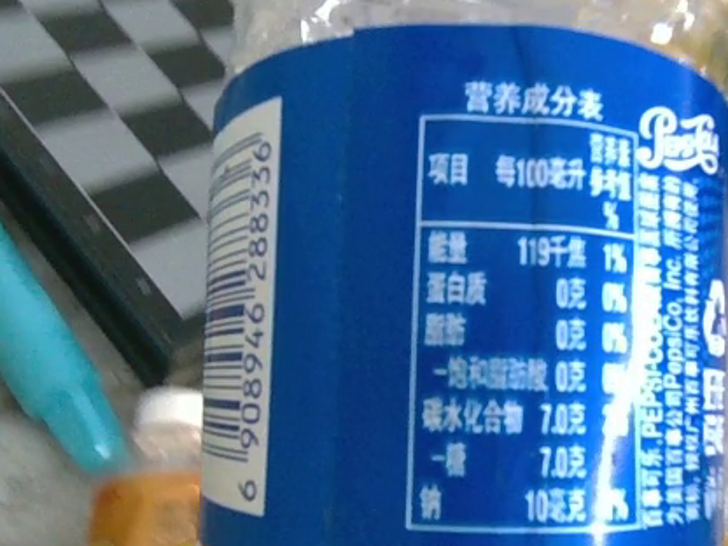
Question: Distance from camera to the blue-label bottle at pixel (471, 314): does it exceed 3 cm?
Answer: Yes.

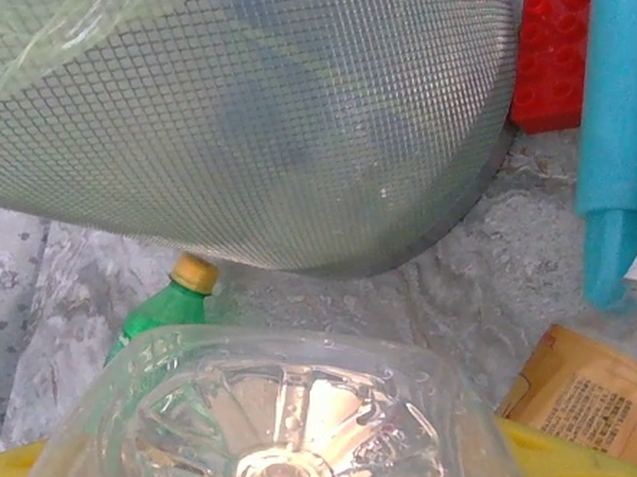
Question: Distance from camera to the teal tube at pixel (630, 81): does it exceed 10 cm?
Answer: Yes.

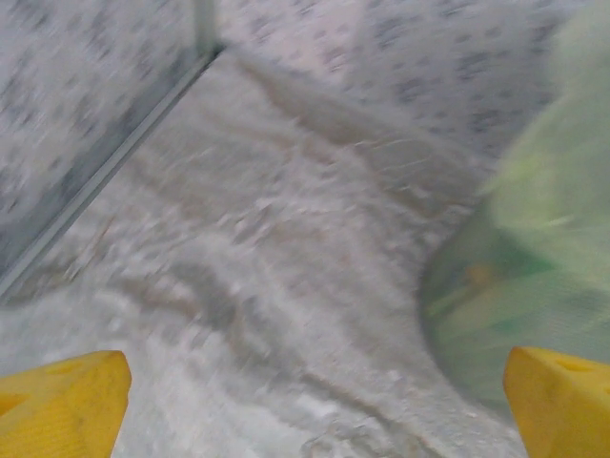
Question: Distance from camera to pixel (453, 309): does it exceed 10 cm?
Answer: Yes.

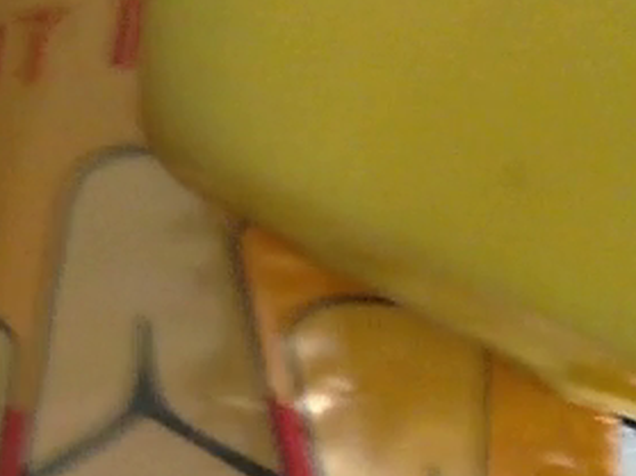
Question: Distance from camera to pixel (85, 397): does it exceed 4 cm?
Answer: Yes.

